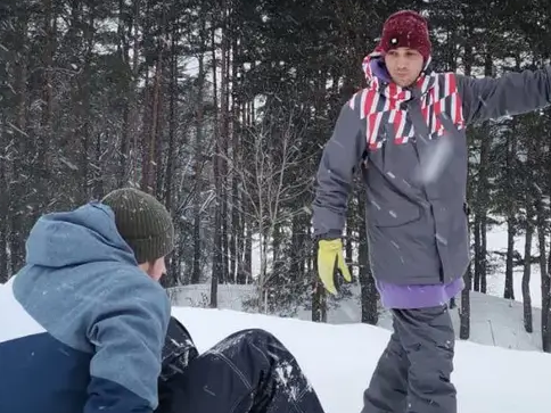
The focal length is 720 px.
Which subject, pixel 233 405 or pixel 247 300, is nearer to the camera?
pixel 233 405

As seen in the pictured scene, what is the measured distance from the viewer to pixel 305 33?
19.4 meters

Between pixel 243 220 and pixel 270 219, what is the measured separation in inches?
245

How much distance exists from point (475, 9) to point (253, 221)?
860cm

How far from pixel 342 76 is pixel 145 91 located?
29.2ft

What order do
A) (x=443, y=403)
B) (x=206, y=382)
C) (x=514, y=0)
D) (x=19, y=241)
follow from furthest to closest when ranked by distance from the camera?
(x=19, y=241) → (x=514, y=0) → (x=443, y=403) → (x=206, y=382)

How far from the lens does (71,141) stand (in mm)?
24563

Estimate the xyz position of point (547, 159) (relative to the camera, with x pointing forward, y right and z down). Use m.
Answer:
(21.00, 8.05, -1.39)

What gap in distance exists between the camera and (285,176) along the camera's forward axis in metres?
20.4

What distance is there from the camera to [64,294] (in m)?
1.69

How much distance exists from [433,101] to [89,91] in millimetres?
20909

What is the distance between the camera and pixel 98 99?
24.2 m

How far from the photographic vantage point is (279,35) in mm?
20716

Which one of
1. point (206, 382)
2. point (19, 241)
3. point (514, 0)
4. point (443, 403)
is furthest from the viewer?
point (19, 241)

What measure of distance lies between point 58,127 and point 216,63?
602 cm

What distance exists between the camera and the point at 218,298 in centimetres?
2398

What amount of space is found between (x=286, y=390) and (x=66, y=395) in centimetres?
61

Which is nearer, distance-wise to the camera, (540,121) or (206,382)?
(206,382)

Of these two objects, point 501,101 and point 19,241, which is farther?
point 19,241

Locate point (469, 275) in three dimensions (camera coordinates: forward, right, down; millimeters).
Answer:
(24567, 6685, 2383)

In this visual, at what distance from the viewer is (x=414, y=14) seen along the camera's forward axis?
3.45 m

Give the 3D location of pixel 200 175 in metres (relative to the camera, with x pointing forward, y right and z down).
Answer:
(27.14, -2.78, -1.16)

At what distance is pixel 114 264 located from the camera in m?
1.75
